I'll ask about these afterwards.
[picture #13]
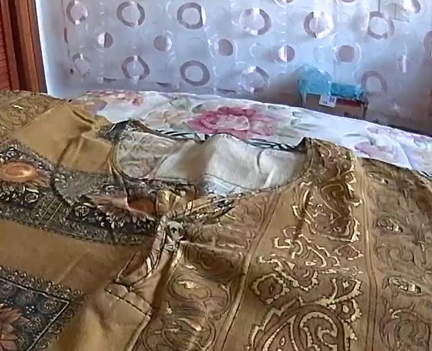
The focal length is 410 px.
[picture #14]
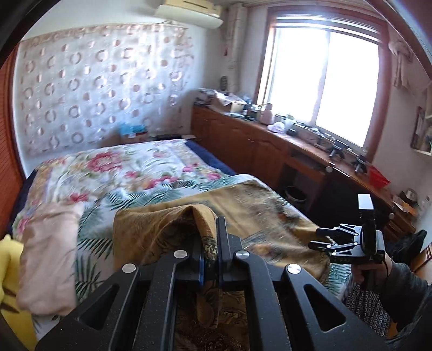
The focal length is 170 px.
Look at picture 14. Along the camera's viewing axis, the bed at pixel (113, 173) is 35.6 in out.
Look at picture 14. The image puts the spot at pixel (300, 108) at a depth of 57.9 in.
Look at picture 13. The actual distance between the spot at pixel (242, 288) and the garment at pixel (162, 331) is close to 2.0 in.
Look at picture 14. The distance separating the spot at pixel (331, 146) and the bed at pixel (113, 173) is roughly 67.6 in.
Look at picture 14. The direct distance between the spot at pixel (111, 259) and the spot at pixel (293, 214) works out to 16.8 in.
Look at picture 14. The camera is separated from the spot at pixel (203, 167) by 44.4 in.
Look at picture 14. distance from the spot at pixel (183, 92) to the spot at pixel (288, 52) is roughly 54.6 in
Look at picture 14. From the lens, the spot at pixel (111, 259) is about 9.1 in away.
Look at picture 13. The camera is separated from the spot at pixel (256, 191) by 12.0 in.
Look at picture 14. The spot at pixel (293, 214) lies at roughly 15.6 in from the camera.
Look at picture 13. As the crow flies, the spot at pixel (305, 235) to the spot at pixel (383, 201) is 3.7 in.
